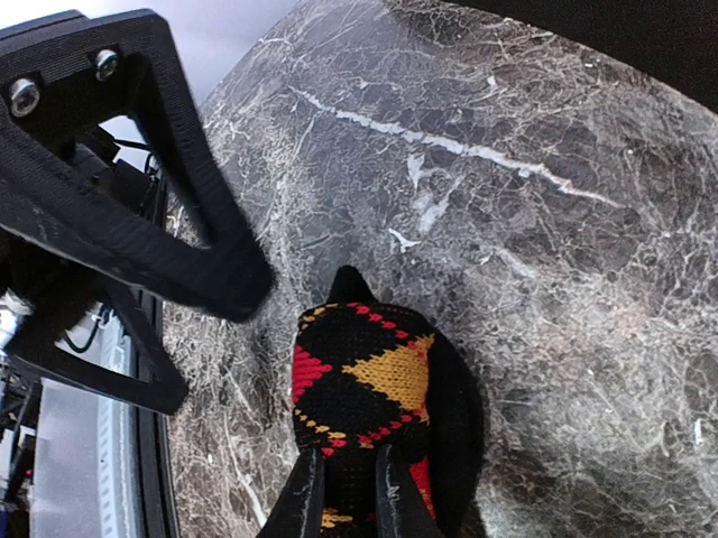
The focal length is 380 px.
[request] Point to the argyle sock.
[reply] (365,381)
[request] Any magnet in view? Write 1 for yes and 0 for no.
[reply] 0
